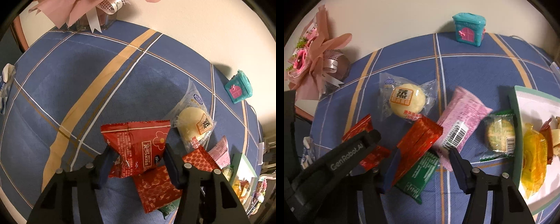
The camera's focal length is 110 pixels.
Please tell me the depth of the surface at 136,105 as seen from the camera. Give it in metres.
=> 0.167 m
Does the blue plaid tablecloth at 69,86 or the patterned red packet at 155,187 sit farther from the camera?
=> the blue plaid tablecloth
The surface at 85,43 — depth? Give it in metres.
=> 0.192 m
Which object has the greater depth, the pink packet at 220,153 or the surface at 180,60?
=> the surface at 180,60
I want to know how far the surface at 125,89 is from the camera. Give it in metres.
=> 0.172 m
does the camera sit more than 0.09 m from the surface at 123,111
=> yes
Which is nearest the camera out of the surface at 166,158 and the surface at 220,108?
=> the surface at 166,158
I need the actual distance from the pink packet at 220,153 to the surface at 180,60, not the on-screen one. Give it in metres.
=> 0.229 m
